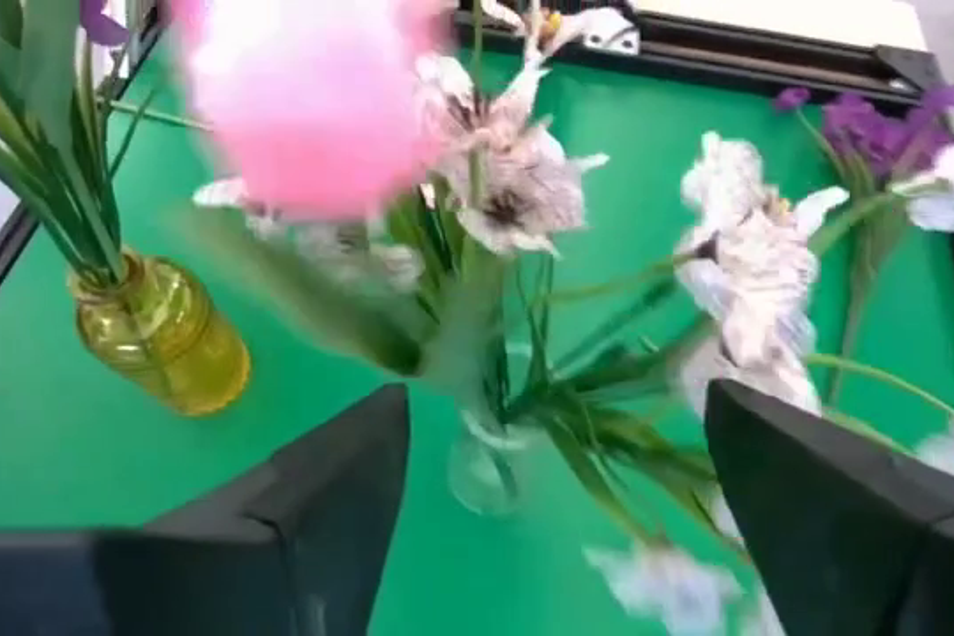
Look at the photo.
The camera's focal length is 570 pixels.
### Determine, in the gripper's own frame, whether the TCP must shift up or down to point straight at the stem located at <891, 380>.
down

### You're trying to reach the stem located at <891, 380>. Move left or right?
right

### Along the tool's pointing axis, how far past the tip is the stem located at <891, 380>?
0.284 m

